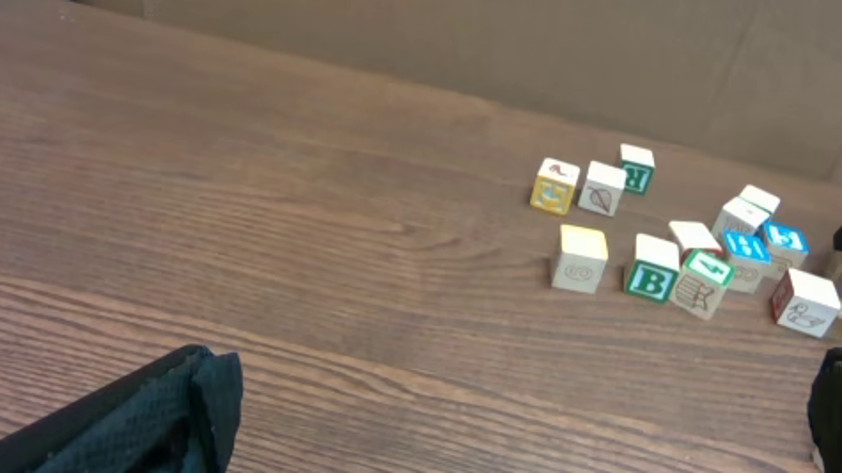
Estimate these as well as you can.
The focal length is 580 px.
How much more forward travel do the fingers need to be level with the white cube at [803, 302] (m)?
around 0.23 m
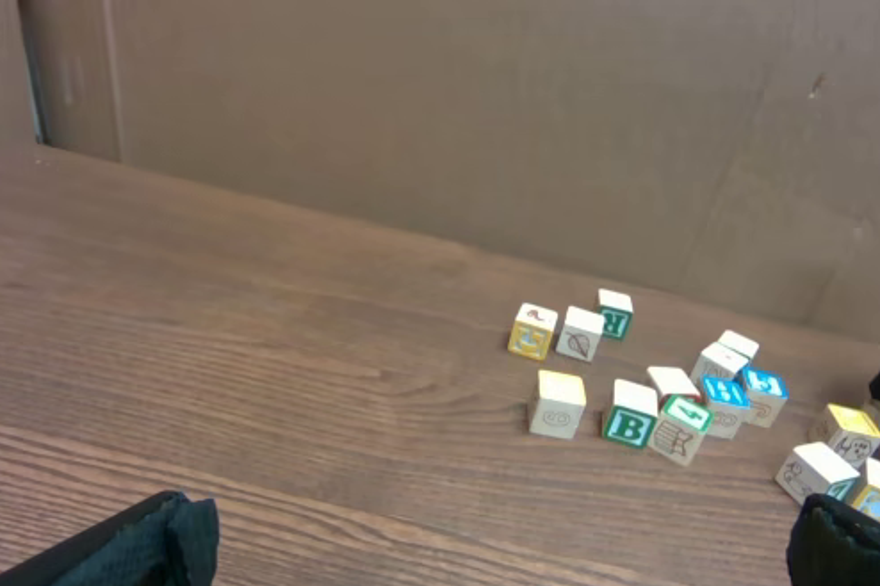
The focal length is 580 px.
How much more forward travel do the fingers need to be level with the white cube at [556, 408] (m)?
around 0.24 m
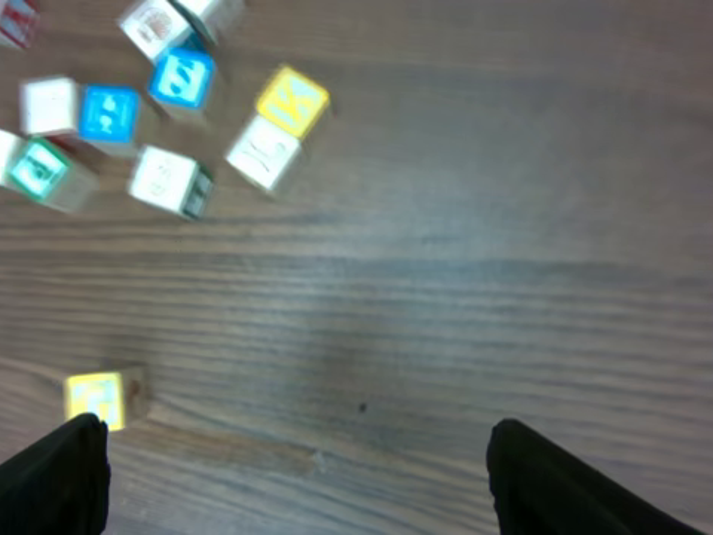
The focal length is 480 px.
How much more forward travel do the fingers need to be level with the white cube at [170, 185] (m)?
around 0.18 m
